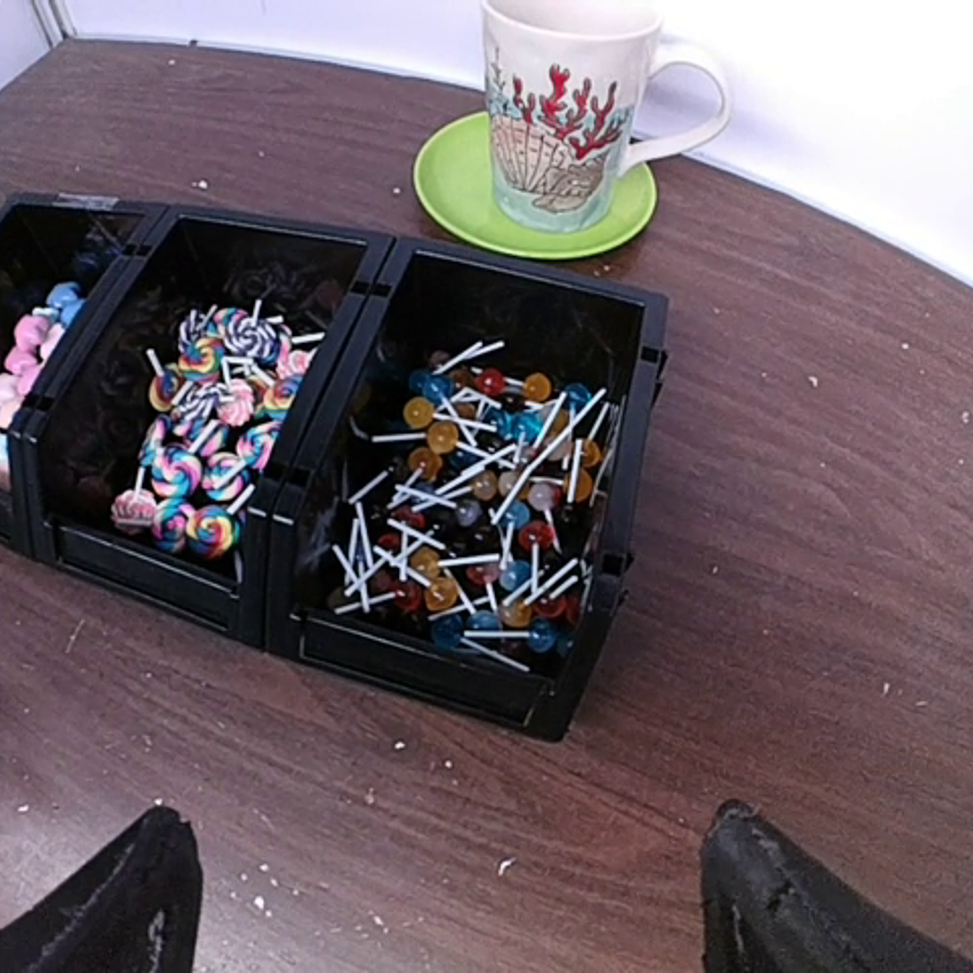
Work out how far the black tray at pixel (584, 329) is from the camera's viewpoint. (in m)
The camera is 0.293 m from the black tray at pixel (584, 329).
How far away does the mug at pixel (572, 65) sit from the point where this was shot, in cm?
Estimated at 27.8 cm.
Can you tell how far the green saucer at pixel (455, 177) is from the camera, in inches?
It's about 16.2 in away.
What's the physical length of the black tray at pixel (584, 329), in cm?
close to 18.0 cm
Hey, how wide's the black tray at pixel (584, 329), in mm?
The black tray at pixel (584, 329): about 117 mm.
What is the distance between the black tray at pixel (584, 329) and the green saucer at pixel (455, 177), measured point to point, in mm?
It's about 181 mm.
